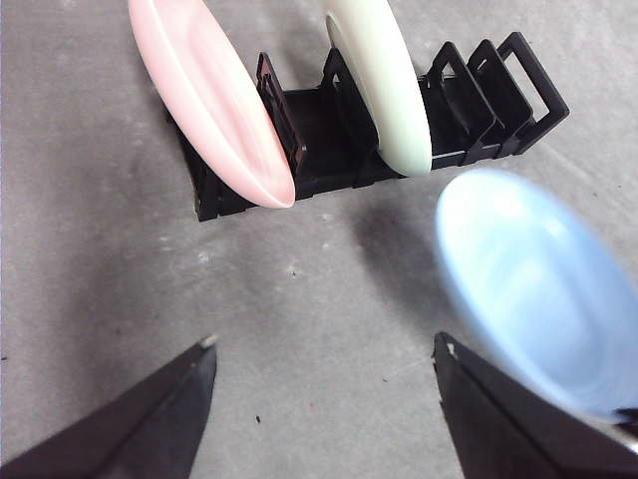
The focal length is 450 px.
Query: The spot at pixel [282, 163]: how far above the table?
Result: 4.2cm
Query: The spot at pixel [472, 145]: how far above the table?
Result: 3.2cm
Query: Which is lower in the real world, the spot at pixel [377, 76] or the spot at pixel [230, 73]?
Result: the spot at pixel [230, 73]
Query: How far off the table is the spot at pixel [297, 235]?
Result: 0.0cm
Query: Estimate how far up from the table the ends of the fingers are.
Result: 24.9cm
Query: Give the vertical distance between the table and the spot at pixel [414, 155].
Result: 10.7cm
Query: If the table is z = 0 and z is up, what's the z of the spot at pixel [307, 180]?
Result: 2.2cm
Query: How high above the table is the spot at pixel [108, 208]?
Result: 0.0cm
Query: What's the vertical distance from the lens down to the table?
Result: 36.7cm
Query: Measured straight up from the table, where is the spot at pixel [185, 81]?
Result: 16.0cm
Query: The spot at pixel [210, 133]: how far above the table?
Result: 14.2cm
